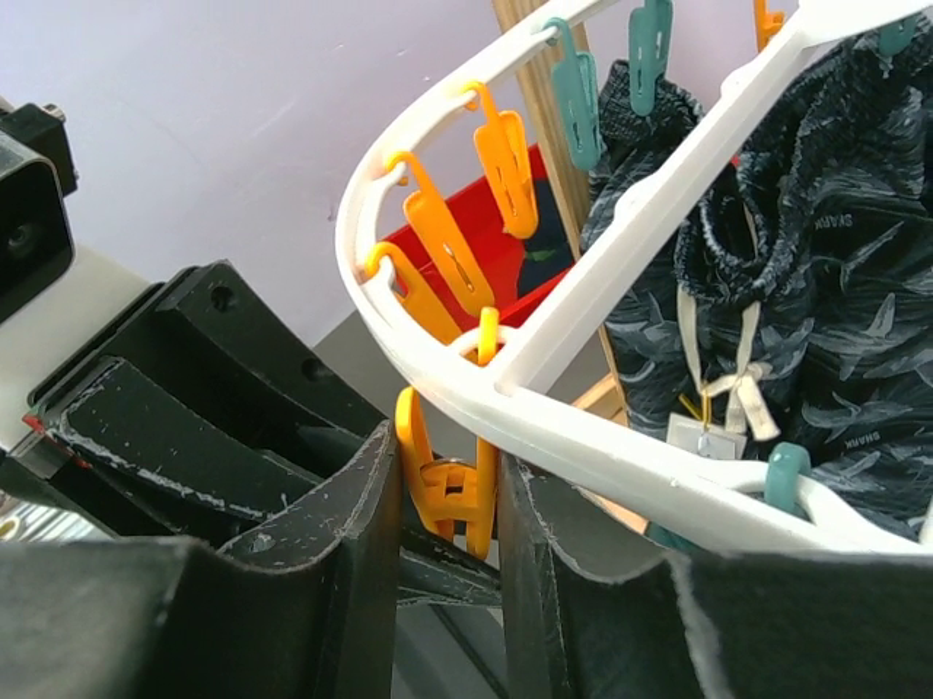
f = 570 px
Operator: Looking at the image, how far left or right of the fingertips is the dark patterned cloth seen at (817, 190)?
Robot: Right: 7.9 in
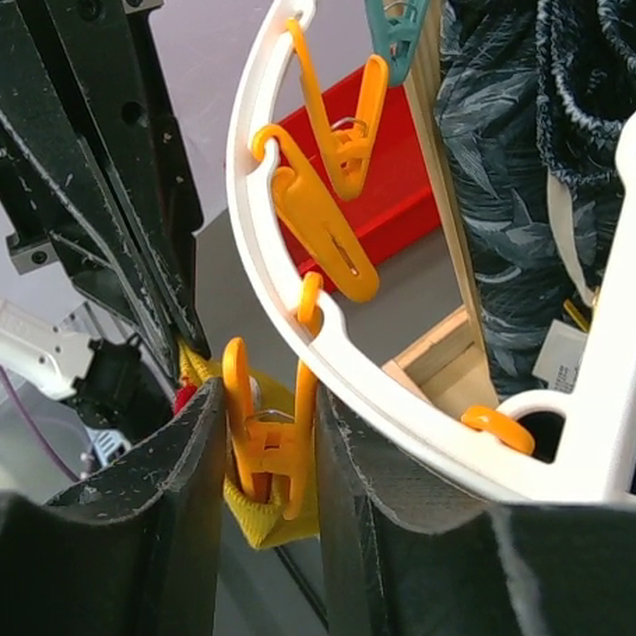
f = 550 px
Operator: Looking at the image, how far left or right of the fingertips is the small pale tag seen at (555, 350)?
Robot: Right: 7.8 in
